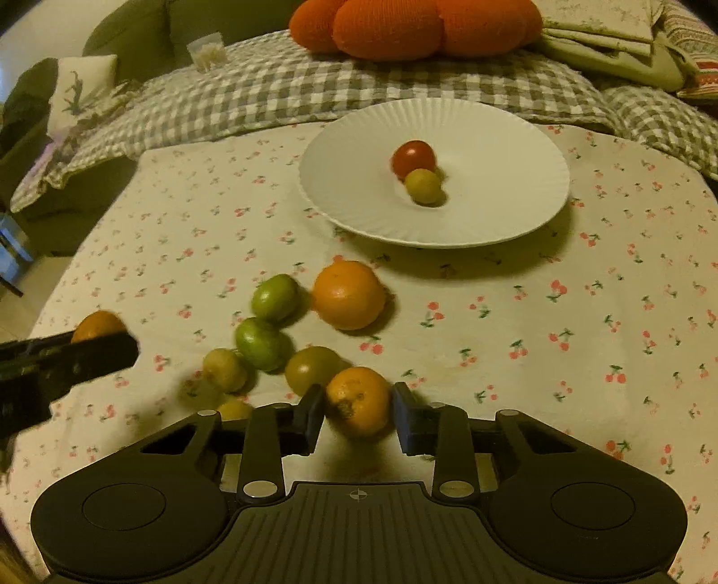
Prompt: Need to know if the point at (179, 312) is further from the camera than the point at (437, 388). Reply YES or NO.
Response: YES

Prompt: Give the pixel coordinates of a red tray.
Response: There isn't a red tray in this view.

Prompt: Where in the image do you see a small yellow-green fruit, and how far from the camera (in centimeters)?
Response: (423, 185), 23.2 centimetres

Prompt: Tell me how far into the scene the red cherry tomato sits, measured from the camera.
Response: 24.0 centimetres or so.

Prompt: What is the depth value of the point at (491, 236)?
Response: Its depth is about 18.1 centimetres.

